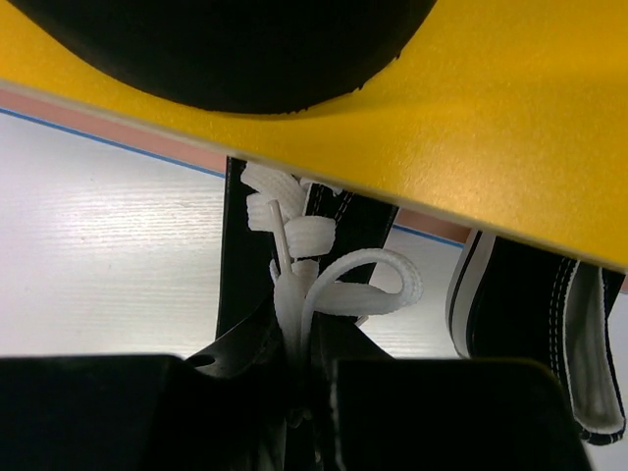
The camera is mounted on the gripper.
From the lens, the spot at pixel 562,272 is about 0.137 meters away.
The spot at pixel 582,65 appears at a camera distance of 0.066 meters.
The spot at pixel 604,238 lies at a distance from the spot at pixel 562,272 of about 0.079 meters.
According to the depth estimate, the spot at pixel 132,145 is 0.333 meters from the camera.
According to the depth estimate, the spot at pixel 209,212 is 0.340 meters from the camera.
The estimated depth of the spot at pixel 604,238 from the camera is 0.069 meters.
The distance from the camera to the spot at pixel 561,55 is 0.066 meters.
